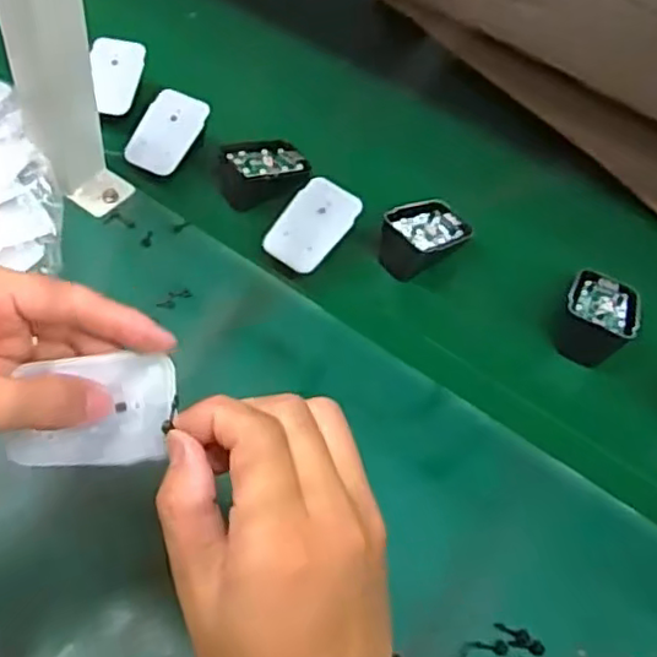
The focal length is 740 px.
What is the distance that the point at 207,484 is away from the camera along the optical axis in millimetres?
277

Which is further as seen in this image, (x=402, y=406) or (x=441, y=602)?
(x=402, y=406)

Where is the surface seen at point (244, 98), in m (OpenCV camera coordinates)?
(-0.079, -0.214, 0.669)

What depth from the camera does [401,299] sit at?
540 millimetres

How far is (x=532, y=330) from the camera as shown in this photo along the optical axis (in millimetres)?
542

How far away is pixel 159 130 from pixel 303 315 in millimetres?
189

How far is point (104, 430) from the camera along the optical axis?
302 millimetres

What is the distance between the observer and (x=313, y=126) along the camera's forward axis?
64.6cm

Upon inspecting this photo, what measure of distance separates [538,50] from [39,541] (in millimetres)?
602

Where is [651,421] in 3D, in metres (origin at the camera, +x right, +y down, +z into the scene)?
(0.210, 0.059, 0.506)

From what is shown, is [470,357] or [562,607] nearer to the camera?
[562,607]

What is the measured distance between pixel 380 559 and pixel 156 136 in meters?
0.389

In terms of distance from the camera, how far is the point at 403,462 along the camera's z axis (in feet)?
1.499

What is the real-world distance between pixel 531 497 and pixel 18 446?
0.967ft

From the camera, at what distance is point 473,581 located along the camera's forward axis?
0.419 metres

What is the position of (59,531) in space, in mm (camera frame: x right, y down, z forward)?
(-151, 112, 407)

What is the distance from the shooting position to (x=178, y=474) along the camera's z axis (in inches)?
10.86

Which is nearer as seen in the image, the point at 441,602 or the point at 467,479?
the point at 441,602

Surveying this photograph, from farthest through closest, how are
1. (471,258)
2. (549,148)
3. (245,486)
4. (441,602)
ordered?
(549,148) → (471,258) → (441,602) → (245,486)

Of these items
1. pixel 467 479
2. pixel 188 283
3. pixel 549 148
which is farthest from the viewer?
pixel 549 148

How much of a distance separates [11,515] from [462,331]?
0.319m

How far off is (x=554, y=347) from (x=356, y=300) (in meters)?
0.142

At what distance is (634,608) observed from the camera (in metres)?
0.421
